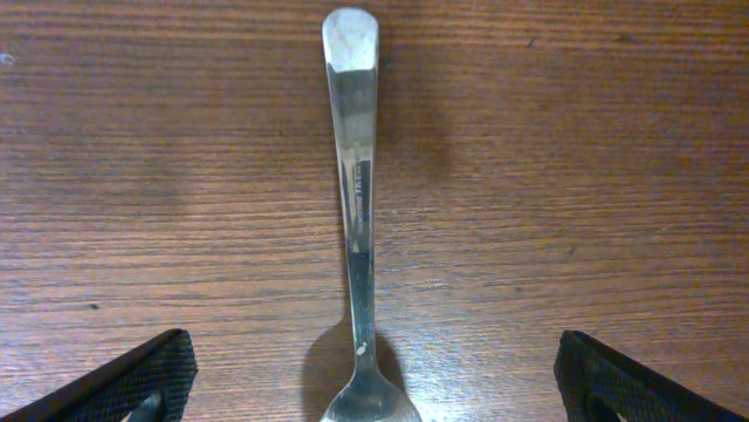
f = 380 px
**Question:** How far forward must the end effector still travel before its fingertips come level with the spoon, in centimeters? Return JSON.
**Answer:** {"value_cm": 2.3}

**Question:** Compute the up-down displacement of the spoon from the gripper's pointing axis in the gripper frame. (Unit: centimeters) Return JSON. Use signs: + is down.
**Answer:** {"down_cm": 4.7}

